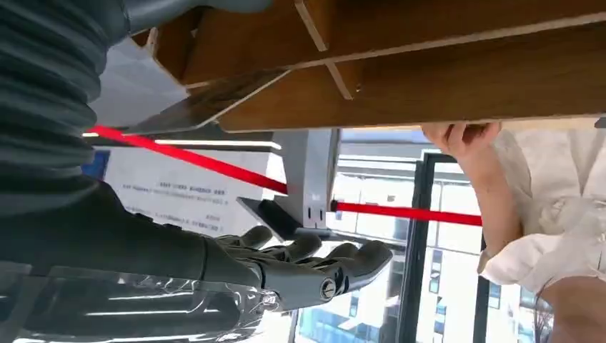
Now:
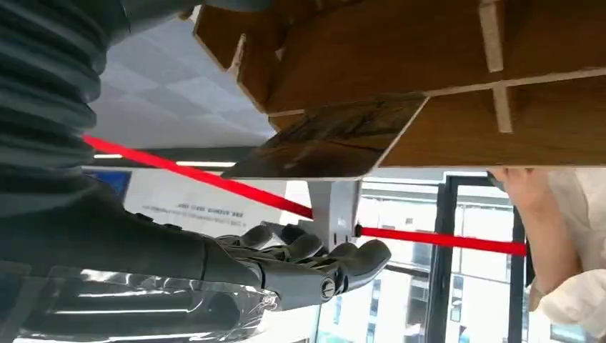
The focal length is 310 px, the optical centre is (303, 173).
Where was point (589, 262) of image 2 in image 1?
[530, 228]
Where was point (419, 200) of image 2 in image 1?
[399, 177]
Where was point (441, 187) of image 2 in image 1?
[418, 164]
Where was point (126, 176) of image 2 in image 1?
[105, 156]
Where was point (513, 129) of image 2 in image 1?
[353, 97]
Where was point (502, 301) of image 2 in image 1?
[473, 272]
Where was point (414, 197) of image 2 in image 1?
[393, 174]
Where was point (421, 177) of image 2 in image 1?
[400, 155]
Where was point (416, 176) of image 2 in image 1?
[396, 153]
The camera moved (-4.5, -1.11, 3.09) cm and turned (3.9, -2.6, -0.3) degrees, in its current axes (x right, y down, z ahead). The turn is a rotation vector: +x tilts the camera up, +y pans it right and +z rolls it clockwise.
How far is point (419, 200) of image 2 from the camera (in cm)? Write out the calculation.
Same point in image 1: (399, 177)
Lens distortion: small
Corrected for the turn = (399, 177) rotated by (-3.9, 2.6, 0.3) degrees = (415, 199)
Parallax in x = 415 - 419 = -4 px, too small to triangulate
Estimated depth ≈ 372.3 cm
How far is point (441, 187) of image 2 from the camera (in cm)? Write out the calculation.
Same point in image 1: (418, 164)
Lens distortion: small
Corrected for the turn = (418, 164) rotated by (-3.9, 2.6, 0.3) degrees = (434, 186)
Parallax in x = 434 - 441 = -7 px, too small to triangulate
Estimated depth ≈ 331.6 cm
